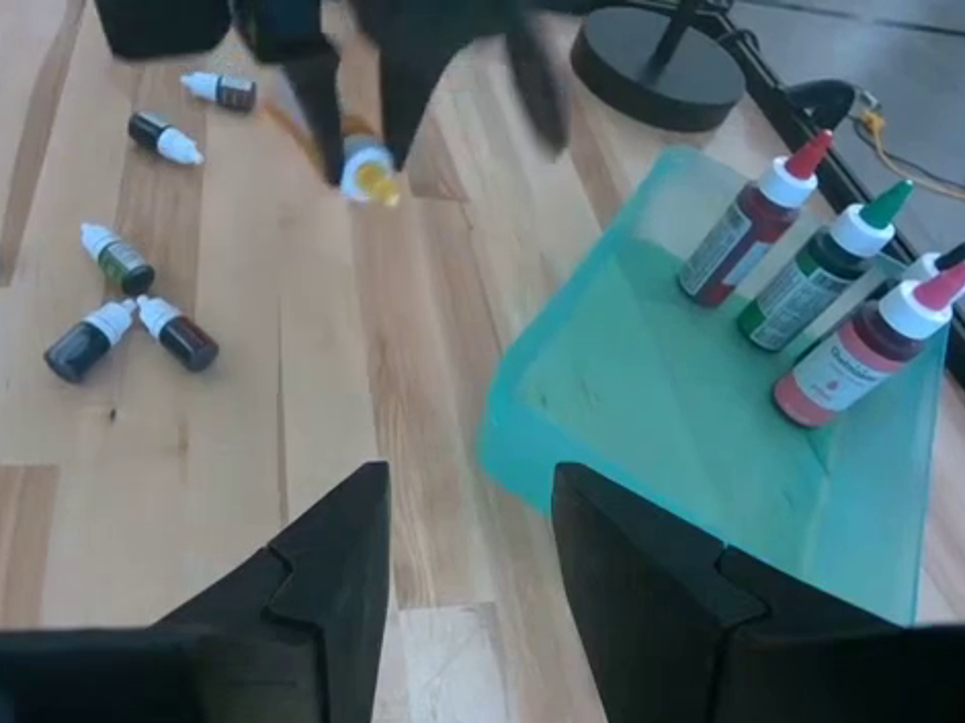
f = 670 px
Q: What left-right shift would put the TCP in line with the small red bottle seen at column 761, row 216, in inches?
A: right: 7.4
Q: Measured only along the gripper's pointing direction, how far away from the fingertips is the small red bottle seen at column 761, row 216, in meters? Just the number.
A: 0.287
